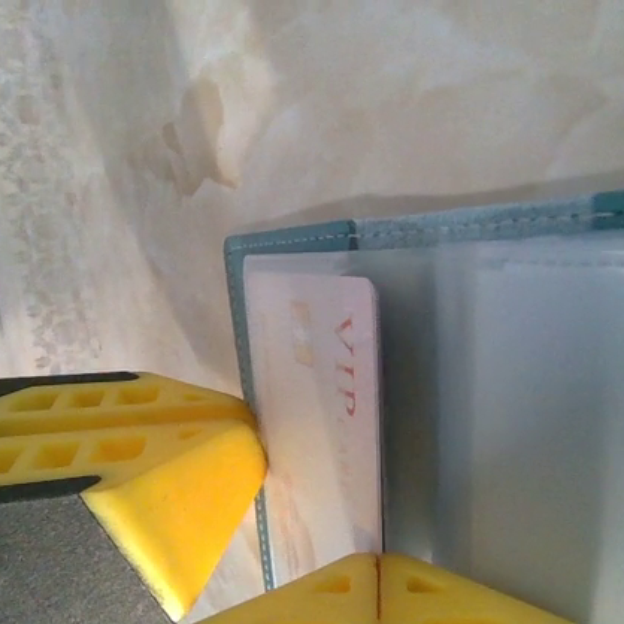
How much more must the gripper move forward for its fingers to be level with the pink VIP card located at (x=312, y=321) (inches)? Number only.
1.0

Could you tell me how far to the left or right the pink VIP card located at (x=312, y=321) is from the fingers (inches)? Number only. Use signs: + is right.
-0.4

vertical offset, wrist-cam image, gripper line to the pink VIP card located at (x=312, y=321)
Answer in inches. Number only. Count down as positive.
-1.4

